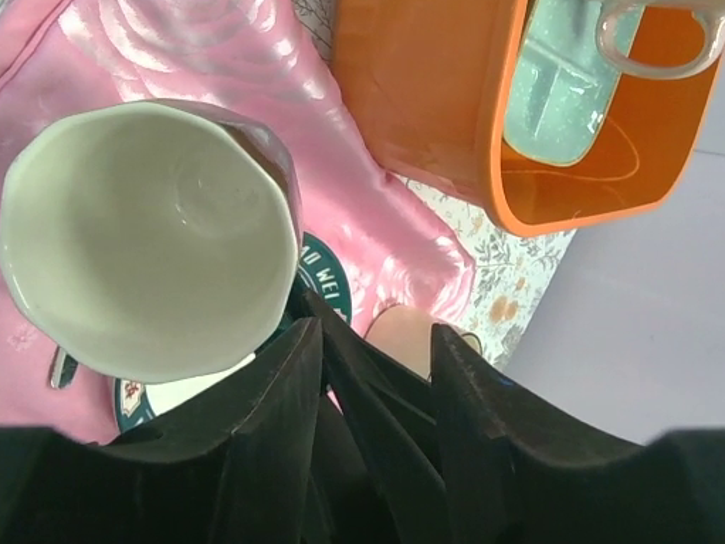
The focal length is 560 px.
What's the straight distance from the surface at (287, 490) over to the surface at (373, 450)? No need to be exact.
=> approximately 0.07 meters
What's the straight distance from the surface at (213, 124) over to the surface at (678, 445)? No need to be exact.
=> approximately 0.14 meters
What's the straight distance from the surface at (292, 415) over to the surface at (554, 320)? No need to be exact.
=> approximately 0.80 meters
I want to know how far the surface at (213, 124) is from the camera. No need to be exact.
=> approximately 0.15 meters
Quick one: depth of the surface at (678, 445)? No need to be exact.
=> approximately 0.03 meters
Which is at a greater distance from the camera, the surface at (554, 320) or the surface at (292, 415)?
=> the surface at (554, 320)
